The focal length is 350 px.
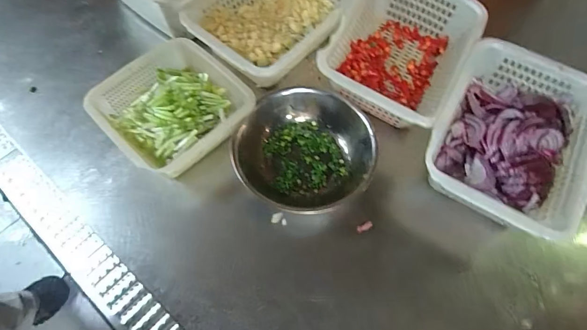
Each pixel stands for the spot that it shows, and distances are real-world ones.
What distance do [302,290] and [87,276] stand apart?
3.474 ft

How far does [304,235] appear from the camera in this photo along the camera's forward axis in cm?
45.6

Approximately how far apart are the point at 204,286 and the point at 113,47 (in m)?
0.437

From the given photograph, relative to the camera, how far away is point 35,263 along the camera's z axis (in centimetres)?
120.6

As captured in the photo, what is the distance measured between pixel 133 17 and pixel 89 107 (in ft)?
0.815

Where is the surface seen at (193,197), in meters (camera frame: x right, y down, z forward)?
(-0.137, 0.045, 0.481)

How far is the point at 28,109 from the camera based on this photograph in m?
0.532

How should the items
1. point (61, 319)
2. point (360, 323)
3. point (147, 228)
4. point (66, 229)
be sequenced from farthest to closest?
1. point (66, 229)
2. point (61, 319)
3. point (147, 228)
4. point (360, 323)

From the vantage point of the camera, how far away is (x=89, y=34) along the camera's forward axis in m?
0.607

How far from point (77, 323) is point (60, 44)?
0.927 meters

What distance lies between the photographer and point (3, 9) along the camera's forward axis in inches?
24.90

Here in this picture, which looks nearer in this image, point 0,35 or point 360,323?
point 360,323

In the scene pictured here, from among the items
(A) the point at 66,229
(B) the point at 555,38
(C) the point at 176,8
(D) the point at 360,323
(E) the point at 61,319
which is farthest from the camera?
(A) the point at 66,229

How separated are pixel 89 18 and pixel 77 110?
0.201 meters

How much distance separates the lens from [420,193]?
517mm

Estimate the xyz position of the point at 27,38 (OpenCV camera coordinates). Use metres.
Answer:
(-0.459, -0.219, 0.605)

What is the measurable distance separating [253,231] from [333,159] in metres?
0.150

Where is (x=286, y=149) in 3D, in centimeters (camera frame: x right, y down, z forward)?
(-1.1, -2.3, 51.0)

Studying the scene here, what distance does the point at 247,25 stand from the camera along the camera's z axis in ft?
1.902

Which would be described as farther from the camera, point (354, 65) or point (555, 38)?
point (555, 38)

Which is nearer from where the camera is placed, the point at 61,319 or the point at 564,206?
the point at 564,206

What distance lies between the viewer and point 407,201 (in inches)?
20.91

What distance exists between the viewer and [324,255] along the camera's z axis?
17.42 inches
